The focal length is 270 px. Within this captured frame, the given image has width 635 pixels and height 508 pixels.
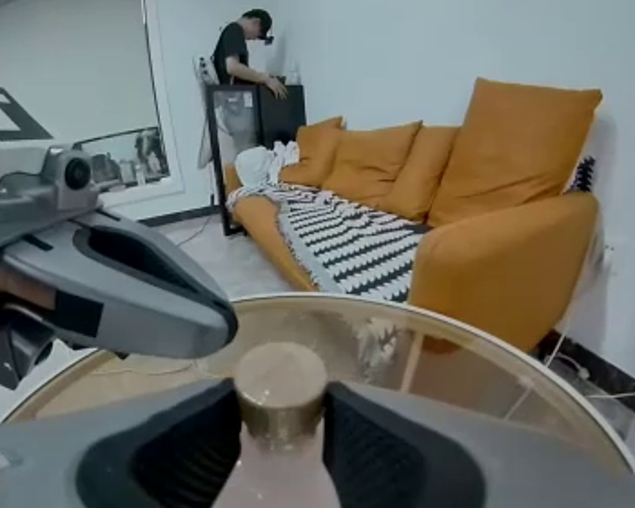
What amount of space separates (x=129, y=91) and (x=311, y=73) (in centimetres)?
184.3

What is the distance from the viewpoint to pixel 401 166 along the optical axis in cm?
104.6

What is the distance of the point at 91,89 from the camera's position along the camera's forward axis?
188.3cm

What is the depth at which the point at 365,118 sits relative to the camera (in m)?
1.477

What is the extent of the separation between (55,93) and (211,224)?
2124mm

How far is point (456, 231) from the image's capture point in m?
0.376

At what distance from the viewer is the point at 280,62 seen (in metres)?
2.204

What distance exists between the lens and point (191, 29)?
1.995 m

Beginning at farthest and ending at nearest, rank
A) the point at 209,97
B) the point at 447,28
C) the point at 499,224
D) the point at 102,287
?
1. the point at 209,97
2. the point at 447,28
3. the point at 499,224
4. the point at 102,287

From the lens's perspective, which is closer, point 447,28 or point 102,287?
point 102,287

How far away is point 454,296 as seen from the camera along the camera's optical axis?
1.184ft

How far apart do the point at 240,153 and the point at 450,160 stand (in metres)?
1.491

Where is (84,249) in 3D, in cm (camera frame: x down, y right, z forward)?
(-0.2, -12.2, 11.4)

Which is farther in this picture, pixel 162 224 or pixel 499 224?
pixel 162 224

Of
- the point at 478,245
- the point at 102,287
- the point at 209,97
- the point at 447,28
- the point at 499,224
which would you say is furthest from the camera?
the point at 209,97

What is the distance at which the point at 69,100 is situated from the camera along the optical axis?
1808 millimetres

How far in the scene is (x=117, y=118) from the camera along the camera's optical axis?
2124 mm

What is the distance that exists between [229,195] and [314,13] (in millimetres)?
1439

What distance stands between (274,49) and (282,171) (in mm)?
1464

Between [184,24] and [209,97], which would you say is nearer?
[209,97]

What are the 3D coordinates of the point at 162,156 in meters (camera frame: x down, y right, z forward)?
(-1.033, -1.608, 2.492)

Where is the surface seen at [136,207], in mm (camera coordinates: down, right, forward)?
(-479, -1835, 2407)

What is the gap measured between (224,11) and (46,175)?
3.107m
